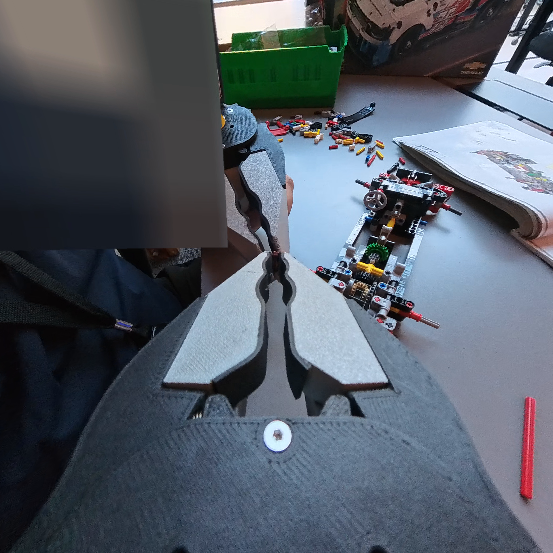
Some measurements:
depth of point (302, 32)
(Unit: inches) 22.2 in
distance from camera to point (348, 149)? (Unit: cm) 40.5 cm
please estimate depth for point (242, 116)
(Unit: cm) 19.8 cm
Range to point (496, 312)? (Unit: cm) 21.1 cm
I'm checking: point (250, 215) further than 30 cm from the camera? No
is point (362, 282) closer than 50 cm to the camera Yes
